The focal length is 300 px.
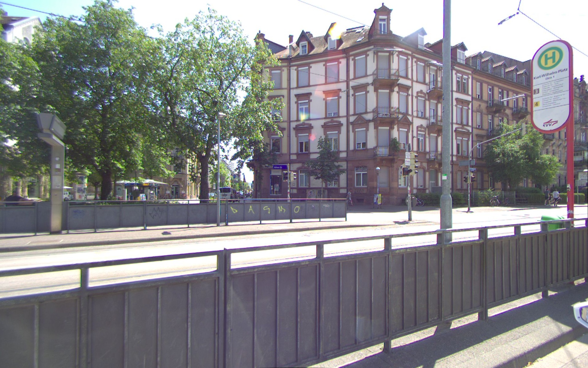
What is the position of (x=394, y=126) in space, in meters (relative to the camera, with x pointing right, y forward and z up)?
(10.01, 30.56, 5.82)

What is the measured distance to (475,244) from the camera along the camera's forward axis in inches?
326

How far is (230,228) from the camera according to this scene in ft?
33.0

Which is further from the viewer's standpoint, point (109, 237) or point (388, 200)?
point (388, 200)

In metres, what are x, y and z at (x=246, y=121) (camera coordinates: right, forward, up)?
(-2.74, 16.57, 3.42)

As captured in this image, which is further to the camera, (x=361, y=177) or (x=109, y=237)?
(x=361, y=177)

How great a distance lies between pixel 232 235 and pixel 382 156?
23.5 m

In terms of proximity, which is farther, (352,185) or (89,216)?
(352,185)

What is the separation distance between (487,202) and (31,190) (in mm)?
54294

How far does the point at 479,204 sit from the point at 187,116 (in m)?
26.8

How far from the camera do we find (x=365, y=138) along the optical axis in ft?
100

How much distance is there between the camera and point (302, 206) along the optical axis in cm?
1337

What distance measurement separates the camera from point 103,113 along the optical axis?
17.4 meters

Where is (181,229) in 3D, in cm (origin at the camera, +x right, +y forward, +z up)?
(-366, 964, -134)

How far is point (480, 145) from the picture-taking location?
38.3 metres

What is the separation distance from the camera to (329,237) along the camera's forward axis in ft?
29.8

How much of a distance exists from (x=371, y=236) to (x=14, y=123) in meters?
17.1

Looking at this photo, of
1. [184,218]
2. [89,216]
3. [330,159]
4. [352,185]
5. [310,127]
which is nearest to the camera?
[89,216]

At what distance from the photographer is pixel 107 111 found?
17.7m

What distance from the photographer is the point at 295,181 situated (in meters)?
34.0

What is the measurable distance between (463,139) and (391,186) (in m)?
13.7

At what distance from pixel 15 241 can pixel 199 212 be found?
5089 mm

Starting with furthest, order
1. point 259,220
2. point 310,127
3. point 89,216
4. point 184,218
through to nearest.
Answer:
point 310,127, point 259,220, point 184,218, point 89,216
